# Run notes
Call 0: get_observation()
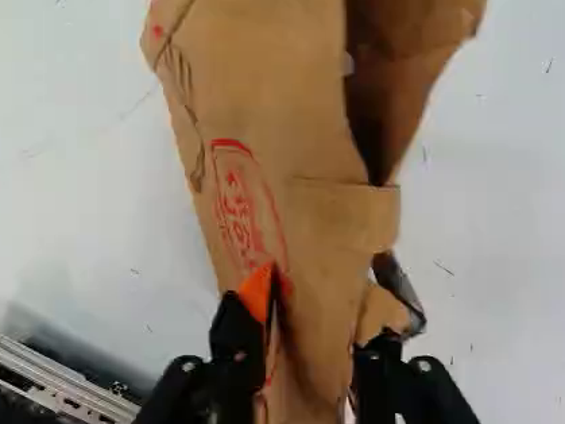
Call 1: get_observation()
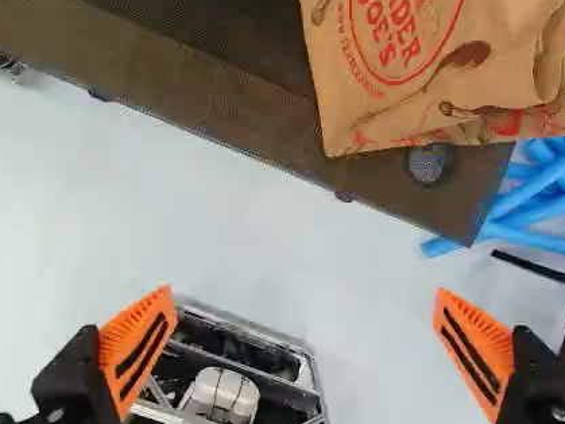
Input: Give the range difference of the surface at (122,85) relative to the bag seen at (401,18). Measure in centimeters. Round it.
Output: 15
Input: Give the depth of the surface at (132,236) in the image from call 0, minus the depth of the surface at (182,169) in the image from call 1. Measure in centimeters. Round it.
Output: -72
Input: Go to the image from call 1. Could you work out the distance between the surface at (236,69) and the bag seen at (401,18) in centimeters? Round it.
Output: 25
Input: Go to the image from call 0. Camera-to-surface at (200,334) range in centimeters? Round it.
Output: 48
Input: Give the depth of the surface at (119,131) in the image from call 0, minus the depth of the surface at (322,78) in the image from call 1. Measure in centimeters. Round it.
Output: -7
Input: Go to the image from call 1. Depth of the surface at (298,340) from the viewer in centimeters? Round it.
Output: 121
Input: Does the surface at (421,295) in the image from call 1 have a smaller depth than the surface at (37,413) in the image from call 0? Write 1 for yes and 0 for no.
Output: 0
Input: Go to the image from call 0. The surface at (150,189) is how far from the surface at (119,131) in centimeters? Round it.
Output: 8
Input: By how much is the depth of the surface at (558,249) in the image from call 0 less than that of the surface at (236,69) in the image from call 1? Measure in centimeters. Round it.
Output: 12
